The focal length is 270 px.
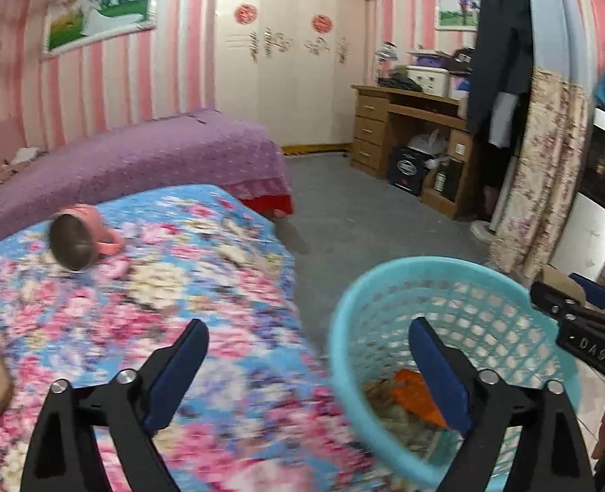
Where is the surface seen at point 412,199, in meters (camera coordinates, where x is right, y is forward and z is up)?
(0.759, 1.739, 0.326)

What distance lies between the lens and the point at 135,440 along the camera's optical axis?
4.2 centimetres

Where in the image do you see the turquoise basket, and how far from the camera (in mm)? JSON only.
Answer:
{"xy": [394, 272], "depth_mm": 265}

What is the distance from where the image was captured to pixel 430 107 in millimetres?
1497

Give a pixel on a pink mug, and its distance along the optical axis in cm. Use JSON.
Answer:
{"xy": [75, 242], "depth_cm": 26.1}

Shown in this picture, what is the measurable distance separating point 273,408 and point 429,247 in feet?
4.198

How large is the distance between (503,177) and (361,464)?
5.784ft

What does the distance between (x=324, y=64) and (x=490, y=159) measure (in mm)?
1789

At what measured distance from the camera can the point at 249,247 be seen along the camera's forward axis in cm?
32.3

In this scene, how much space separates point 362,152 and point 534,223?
1.543 m

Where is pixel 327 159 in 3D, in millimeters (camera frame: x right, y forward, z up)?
(232, 2466, 817)

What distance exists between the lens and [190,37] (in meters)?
1.959

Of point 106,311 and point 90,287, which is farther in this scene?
point 90,287

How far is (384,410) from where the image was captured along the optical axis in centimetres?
30.0

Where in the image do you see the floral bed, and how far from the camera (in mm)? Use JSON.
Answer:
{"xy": [202, 277], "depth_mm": 239}

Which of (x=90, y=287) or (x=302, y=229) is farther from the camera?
(x=302, y=229)

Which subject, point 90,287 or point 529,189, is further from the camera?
point 529,189

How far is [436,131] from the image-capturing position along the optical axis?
1.571 metres

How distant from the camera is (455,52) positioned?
1.341m

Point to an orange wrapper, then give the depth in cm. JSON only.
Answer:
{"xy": [416, 390], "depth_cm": 30.7}

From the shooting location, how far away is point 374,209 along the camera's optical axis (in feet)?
5.193
